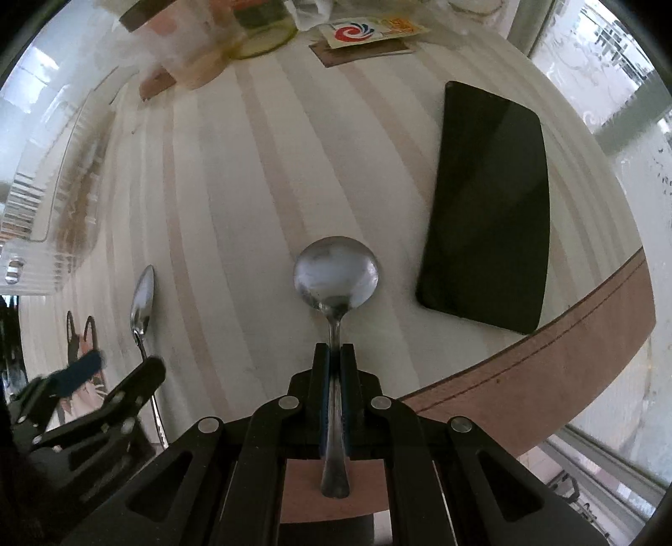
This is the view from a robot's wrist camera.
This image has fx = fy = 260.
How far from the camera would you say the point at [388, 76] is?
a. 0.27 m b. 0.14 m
b. 0.14 m
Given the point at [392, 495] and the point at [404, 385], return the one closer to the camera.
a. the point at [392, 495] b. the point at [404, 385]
a. the point at [392, 495]
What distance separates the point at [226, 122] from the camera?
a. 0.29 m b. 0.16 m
b. 0.16 m
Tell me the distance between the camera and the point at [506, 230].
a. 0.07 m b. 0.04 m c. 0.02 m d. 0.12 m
d. 0.12 m
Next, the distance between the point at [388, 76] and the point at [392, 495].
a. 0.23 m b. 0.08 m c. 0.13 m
a. 0.23 m
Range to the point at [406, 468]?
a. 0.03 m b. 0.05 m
b. 0.05 m
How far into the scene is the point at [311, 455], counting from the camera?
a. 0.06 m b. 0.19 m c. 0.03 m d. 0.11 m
a. 0.06 m
